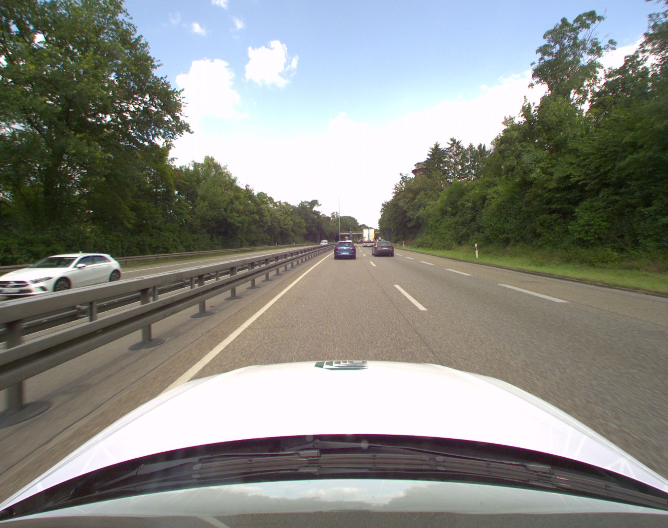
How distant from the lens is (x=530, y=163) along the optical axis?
54.5 ft

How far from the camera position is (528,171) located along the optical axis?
54.5 feet

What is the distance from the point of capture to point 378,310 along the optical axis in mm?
6948

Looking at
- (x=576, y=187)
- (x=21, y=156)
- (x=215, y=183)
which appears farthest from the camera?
(x=215, y=183)

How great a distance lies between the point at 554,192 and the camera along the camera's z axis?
55.0 ft

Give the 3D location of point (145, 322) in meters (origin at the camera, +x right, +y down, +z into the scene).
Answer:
(-2.62, 0.79, 4.53)

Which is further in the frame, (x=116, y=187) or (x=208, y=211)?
(x=208, y=211)

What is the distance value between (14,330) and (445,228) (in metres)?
37.6

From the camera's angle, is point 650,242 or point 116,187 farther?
point 116,187

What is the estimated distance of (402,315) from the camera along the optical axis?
6555 mm

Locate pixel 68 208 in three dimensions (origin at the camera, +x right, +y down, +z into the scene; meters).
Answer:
(-20.35, -4.21, 24.49)

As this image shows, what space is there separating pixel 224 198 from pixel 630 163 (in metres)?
41.3

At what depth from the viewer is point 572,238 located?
621 inches

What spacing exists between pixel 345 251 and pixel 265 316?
17.7 m

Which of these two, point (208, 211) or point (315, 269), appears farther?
point (208, 211)

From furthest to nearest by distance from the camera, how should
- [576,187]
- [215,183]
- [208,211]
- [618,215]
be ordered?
[215,183]
[208,211]
[576,187]
[618,215]

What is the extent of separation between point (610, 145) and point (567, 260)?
539 cm

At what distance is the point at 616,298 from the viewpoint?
321 inches

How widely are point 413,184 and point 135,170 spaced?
4895cm

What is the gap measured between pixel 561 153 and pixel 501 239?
24.1ft

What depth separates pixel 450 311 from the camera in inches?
269

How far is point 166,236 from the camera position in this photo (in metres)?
34.5

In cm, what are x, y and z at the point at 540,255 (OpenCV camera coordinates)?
(1157, -49, 1789)
